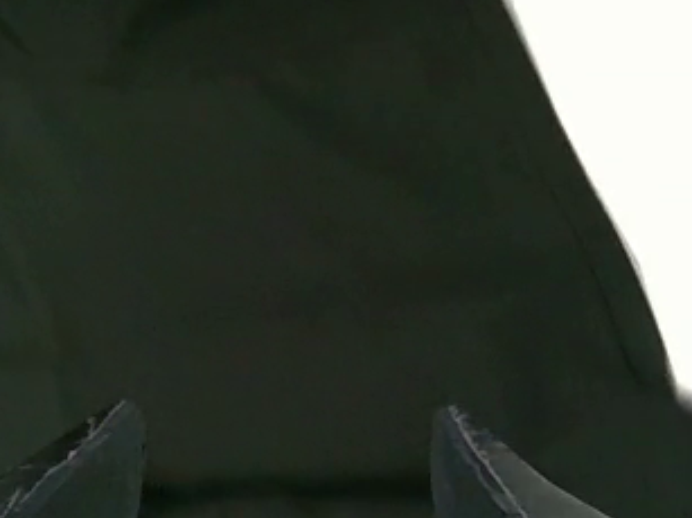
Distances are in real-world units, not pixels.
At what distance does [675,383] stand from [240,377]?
0.576 feet

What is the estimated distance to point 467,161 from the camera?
0.325 metres

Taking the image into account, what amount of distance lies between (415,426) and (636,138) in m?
0.139

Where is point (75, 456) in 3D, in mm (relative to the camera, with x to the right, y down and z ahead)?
(-35, 26, 113)

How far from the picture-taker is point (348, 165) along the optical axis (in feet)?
1.120

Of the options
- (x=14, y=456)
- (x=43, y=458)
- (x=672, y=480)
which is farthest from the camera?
(x=14, y=456)

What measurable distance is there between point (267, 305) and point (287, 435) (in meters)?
0.058

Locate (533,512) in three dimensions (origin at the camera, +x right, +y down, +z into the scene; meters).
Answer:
(0.021, 0.028, 0.096)

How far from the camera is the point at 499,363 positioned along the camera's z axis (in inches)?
13.32

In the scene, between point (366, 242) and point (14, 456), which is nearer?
point (366, 242)

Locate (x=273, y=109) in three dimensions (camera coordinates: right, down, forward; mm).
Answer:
(-28, -58, 347)

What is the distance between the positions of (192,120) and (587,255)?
0.163 metres

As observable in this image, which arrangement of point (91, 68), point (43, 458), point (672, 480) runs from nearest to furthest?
1. point (43, 458)
2. point (672, 480)
3. point (91, 68)

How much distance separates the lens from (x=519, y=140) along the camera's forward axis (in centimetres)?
31.8

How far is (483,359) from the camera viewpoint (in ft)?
1.117

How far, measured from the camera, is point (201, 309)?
14.95 inches

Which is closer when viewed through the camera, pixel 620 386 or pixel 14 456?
pixel 620 386

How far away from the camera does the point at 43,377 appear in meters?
0.420

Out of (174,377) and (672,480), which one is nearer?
(672,480)

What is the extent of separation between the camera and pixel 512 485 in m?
0.106

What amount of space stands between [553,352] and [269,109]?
0.468ft

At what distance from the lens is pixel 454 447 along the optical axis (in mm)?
127

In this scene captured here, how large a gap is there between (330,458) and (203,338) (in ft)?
0.246
